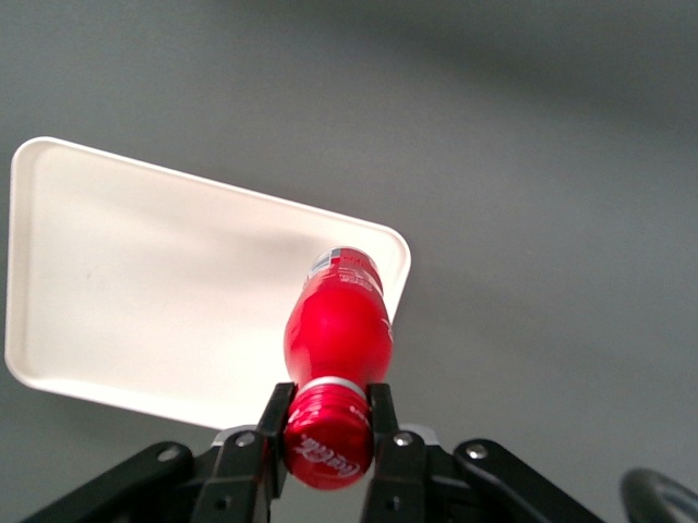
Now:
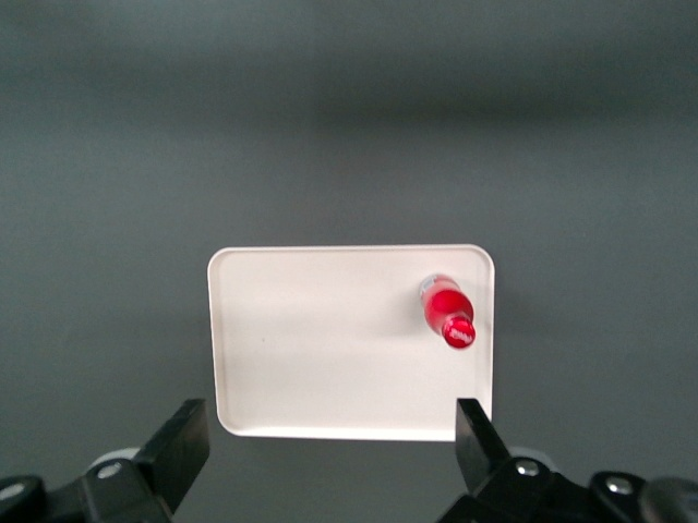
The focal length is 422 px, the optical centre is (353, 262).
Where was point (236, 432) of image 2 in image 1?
[29, 380]
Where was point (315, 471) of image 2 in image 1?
[132, 443]
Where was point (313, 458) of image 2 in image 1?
[131, 428]
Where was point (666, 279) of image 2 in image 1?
[599, 327]
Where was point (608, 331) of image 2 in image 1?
[516, 368]
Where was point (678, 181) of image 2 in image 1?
[657, 219]
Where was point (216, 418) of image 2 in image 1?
[5, 358]
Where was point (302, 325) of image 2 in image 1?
[146, 269]
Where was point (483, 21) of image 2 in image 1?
out of view
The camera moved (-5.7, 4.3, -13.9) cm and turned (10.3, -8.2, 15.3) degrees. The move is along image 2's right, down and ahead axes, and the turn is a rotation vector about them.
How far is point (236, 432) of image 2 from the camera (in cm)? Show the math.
In image 1: (29, 380)
Lens distortion: small
Without the rotation = (29, 380) rotated by (-10.3, 8.2, -15.3) degrees = (144, 527)
Disparity in y = 527 - 432 = 95 px
Pixels from centre = 527 - 262 = 265 px
Depth = (focal length · move down - pixels from centre · move ahead) / disparity = (422 · 4.3 - 265 · (-13.9)) / 95 = (1814.6 - (-3683.5)) / 95 = 5498.1 / 95 = 57.9 cm
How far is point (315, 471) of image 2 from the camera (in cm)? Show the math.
In image 1: (132, 443)
Lens distortion: small
Without the rotation = (132, 443) rotated by (-10.3, 8.2, -15.3) degrees = (251, 576)
Disparity in y = 576 - 471 = 105 px
Pixels from centre = 576 - 262 = 314 px
Depth = (focal length · move down - pixels from centre · move ahead) / disparity = (422 · 4.3 - 314 · (-13.9)) / 105 = (1814.6 - (-4364.6)) / 105 = 6179.2 / 105 = 58.8 cm
